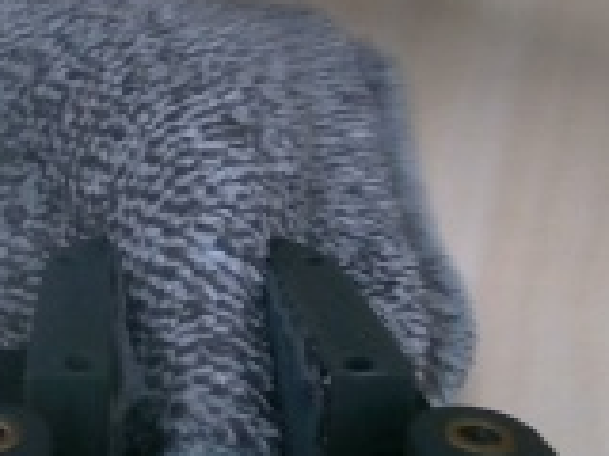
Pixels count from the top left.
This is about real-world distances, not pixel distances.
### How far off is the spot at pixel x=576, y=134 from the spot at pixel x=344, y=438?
roughly 15.5 cm

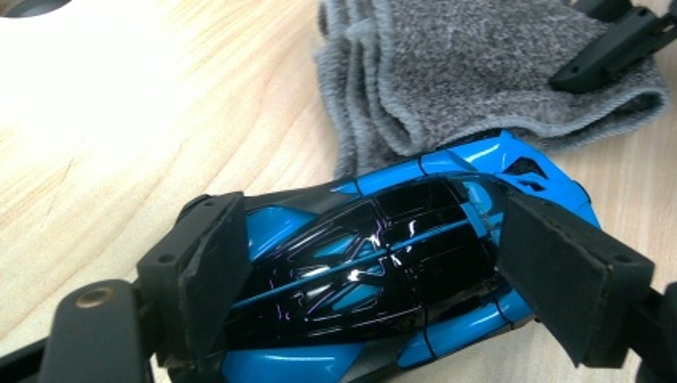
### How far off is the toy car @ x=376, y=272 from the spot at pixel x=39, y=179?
roughly 13.9 cm

